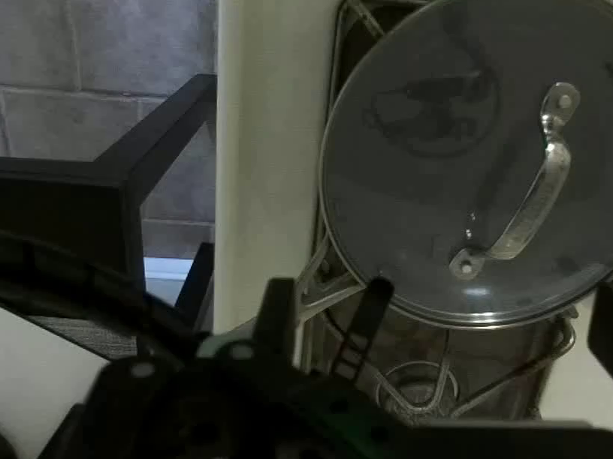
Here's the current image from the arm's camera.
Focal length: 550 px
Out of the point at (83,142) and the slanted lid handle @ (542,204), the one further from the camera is the point at (83,142).
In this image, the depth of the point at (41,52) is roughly 1242 mm.
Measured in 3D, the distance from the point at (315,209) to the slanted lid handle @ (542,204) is 172 mm.
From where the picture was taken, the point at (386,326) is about 462 mm away.
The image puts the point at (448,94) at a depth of 315 mm.
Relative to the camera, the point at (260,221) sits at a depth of 404 mm.
